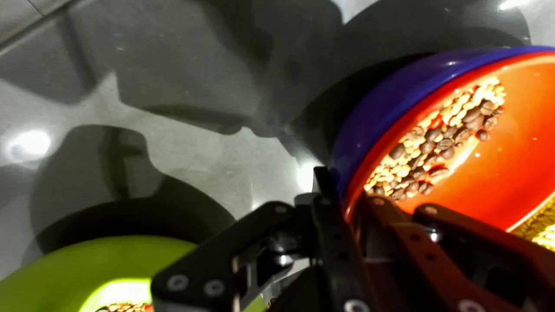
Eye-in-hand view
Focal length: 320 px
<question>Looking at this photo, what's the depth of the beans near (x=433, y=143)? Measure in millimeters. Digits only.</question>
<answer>188</answer>
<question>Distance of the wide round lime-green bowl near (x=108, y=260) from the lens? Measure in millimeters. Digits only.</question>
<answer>150</answer>
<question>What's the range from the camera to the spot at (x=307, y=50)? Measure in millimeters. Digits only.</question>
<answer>157</answer>
